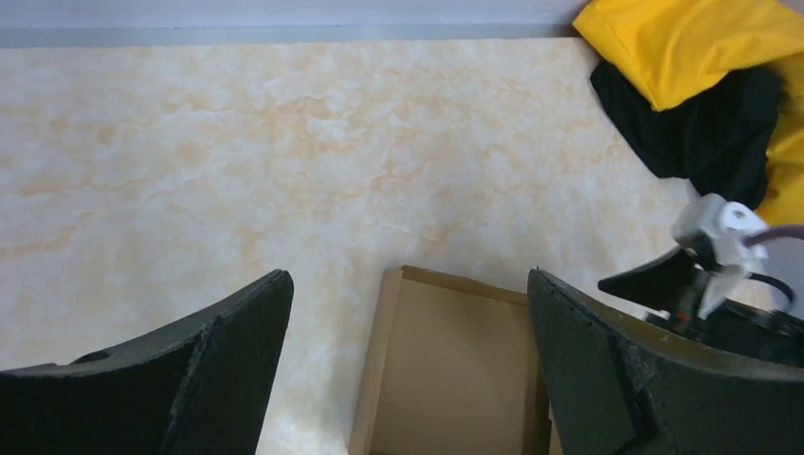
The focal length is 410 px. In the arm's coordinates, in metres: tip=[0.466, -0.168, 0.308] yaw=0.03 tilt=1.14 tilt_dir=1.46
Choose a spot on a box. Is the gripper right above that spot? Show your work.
Box: at (453, 392)
Going straight down, the gripper lands at: (324, 313)
Gap right in the picture ≈ 0.144 m
Gap up in the picture ≈ -0.082 m
Picture right, in the arm's axes = (cos(yaw), sin(yaw)) = (cos(0.03), sin(0.03)) = (1.000, 0.030)
Picture up, in the arm's axes = (-sin(yaw), cos(yaw)) = (-0.030, 1.000)
Move = gap right · picture right + gap up · picture up = 0.144 · (1.000, 0.030) + (-0.082) · (-0.030, 1.000) = (0.146, -0.078) m
Target = tip + move = (0.466, -0.168) + (0.146, -0.078) = (0.612, -0.246) m
Distance to move = √(0.146² + (-0.078)²) = 0.166 m
Lined up (within 0.02 m)? 0.166 ≥ 0.02, so no
